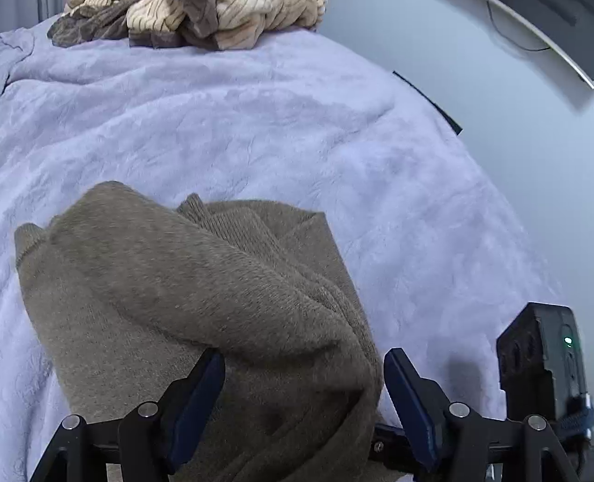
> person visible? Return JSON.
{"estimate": false}
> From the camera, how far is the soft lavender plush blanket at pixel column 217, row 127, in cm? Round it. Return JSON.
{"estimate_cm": 28}
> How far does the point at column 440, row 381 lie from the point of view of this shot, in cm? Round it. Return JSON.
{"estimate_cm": 22}
